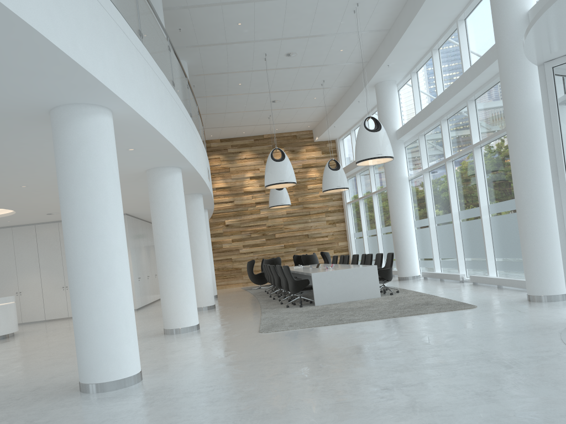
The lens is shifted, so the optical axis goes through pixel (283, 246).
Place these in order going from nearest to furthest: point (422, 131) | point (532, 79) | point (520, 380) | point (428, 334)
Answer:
point (520, 380)
point (428, 334)
point (532, 79)
point (422, 131)

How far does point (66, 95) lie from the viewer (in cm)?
499

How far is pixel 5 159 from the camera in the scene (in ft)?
23.8

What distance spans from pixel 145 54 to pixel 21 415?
4.57 meters

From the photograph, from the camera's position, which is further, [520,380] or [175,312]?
[175,312]

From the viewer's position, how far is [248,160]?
22.1 metres

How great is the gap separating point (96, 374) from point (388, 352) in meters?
3.18

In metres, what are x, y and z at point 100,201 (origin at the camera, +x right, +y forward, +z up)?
(-1.97, 5.30, 0.48)

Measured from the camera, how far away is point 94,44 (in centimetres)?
470

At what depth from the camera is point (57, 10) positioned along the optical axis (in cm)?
401

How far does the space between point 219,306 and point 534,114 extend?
29.4 feet

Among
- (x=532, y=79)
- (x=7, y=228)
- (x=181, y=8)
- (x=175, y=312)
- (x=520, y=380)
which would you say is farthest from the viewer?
(x=7, y=228)

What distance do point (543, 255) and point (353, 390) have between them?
5.05 metres

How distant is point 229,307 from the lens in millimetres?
13016

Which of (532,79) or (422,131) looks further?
(422,131)

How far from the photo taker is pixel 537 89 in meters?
7.69

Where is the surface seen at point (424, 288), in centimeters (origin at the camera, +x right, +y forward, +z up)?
(345, 1194, -104)

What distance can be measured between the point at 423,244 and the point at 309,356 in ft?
34.5

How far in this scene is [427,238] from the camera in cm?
1496

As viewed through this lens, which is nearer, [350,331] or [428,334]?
[428,334]

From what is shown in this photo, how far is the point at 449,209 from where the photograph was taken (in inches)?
520

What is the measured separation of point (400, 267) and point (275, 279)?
4.13 m

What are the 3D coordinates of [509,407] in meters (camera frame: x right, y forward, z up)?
(1.56, 3.39, -1.12)
